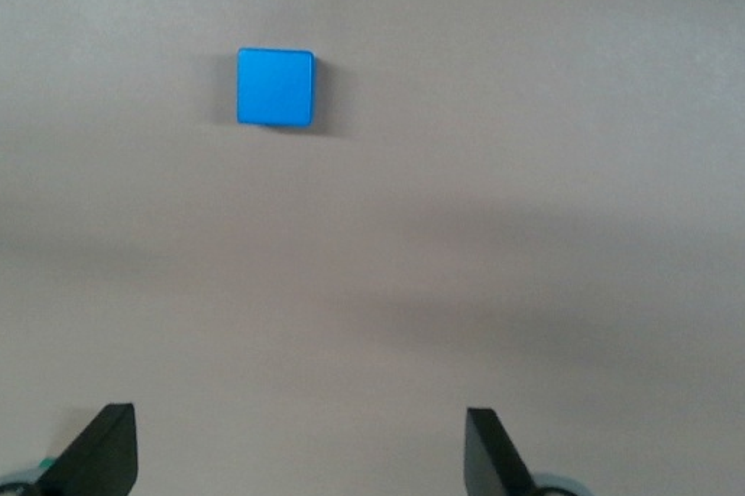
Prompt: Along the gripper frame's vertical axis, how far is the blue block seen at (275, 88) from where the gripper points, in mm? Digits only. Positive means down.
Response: -121

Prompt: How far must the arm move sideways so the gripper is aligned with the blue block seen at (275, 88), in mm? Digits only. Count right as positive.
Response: -33

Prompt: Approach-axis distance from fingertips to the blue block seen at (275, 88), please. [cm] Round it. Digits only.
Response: 23

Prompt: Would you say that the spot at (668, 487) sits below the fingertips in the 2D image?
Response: yes

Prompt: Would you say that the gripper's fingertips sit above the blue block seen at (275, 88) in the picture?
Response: no

